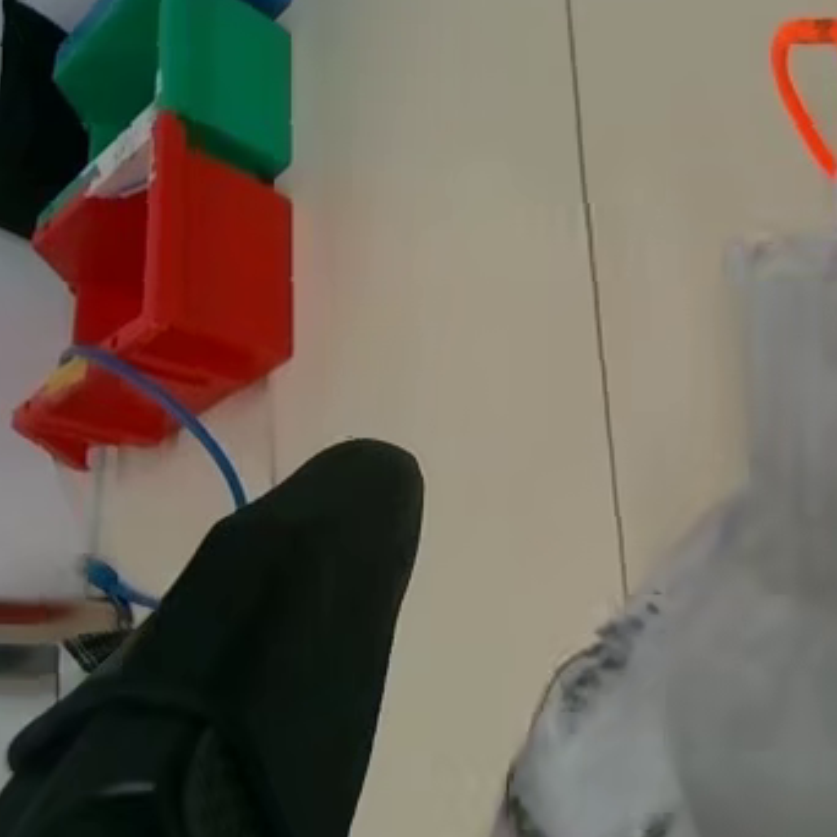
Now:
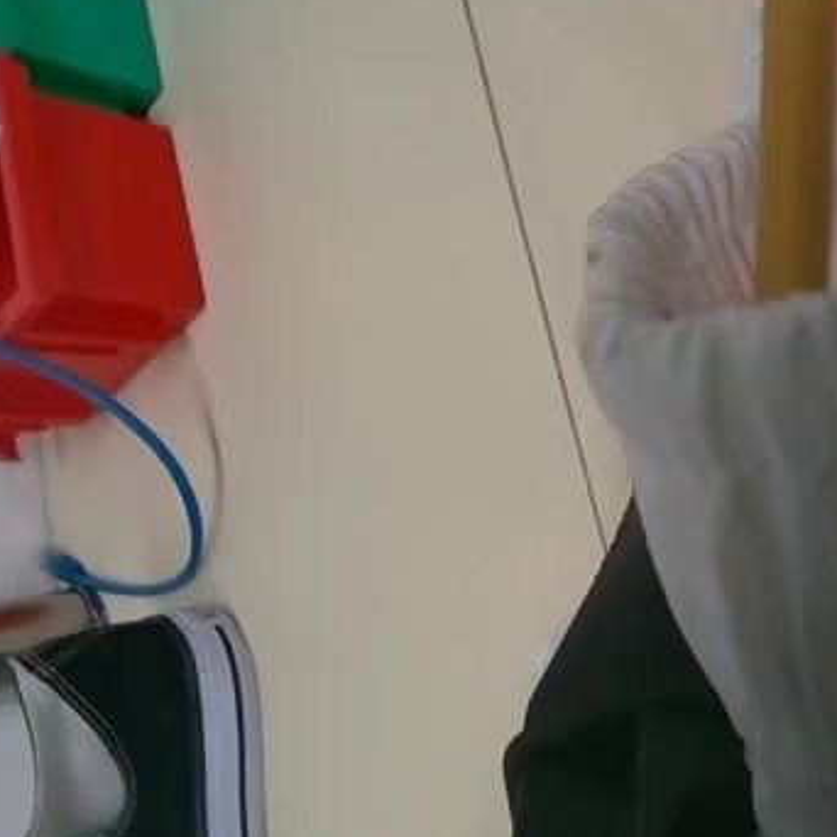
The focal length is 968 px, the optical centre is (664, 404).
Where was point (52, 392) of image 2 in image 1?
[139, 410]
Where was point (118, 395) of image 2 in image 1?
[200, 418]
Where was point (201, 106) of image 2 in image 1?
[324, 183]
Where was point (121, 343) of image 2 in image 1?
[211, 376]
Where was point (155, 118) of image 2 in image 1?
[279, 188]
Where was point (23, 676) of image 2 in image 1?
[66, 659]
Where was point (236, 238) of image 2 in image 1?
[333, 301]
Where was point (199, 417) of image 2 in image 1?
[265, 454]
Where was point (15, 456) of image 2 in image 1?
[84, 466]
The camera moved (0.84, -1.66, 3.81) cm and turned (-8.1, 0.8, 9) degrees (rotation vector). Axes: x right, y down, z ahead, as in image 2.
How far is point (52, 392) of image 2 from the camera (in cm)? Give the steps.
Match in image 1: (139, 410)
Lens distortion: too large to triangulate
Depth ≈ 44.5 cm
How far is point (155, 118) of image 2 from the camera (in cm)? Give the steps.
Match in image 1: (279, 188)
Lens distortion: too large to triangulate
Depth ≈ 48.1 cm
